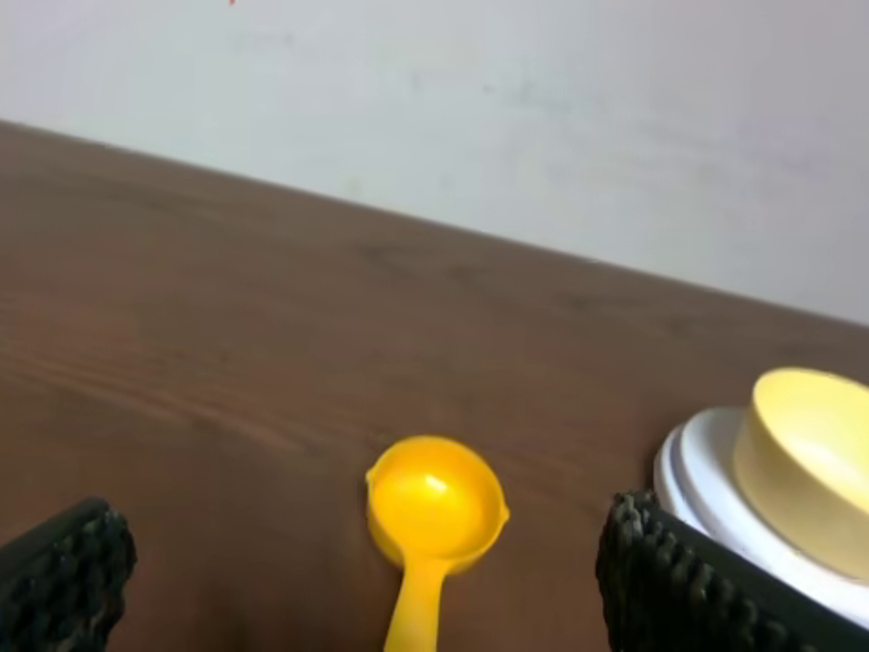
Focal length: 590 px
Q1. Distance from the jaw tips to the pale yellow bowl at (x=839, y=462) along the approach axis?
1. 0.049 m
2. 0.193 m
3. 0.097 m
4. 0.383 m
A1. 2.

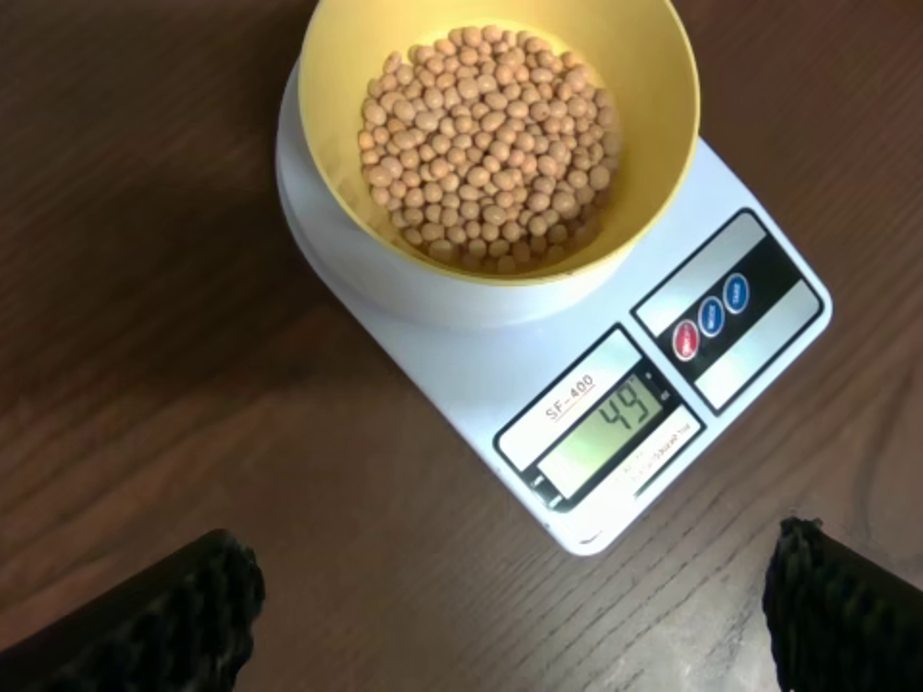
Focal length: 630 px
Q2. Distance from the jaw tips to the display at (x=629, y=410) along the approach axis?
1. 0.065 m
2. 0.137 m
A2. 2.

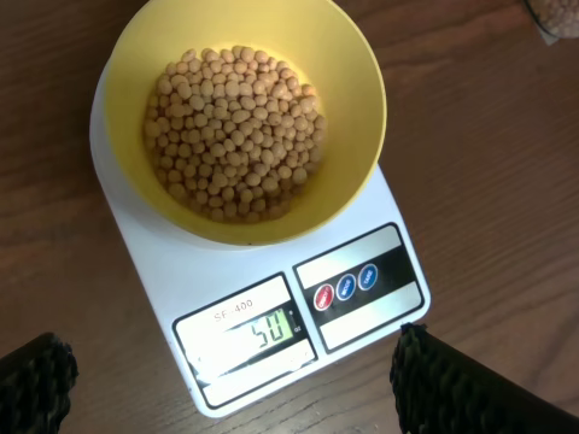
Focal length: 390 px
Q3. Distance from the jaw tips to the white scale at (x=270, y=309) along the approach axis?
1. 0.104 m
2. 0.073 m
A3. 1.

